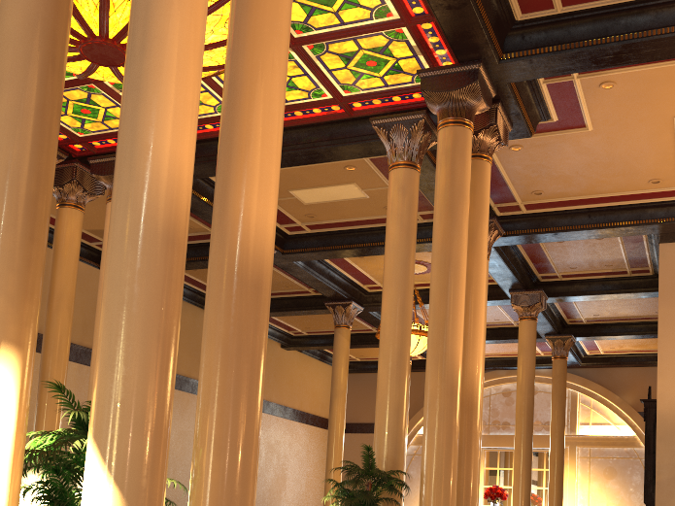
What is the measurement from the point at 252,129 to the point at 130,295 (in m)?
1.42

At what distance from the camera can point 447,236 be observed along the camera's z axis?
27.7 feet

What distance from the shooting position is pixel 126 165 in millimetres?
3915

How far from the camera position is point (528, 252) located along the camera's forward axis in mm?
15178

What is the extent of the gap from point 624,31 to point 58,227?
24.3 feet

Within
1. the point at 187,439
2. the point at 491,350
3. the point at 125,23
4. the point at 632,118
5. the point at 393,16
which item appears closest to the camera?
the point at 125,23

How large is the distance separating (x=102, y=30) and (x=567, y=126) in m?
5.50

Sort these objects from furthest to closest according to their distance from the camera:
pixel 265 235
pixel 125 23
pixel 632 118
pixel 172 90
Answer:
1. pixel 632 118
2. pixel 125 23
3. pixel 265 235
4. pixel 172 90

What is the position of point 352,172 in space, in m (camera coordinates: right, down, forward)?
(0.19, -1.10, 12.29)

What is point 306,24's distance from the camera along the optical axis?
8.86m

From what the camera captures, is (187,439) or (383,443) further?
(187,439)

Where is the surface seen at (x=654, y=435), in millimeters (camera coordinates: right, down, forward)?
(4919, 2769, 12581)

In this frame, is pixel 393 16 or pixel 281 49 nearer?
pixel 281 49

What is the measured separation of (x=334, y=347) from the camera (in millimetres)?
17843

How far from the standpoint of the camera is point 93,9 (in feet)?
25.9

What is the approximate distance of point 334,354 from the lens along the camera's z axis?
1778 cm

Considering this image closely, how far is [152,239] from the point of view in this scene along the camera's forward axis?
380 cm

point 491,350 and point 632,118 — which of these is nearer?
point 632,118

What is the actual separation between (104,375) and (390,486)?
5.13 metres

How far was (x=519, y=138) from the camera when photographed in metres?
10.3

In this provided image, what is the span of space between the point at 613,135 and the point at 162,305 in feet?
27.2

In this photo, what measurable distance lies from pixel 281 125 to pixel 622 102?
6.22 meters

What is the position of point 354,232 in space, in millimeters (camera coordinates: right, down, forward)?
(276, -325, 14533)
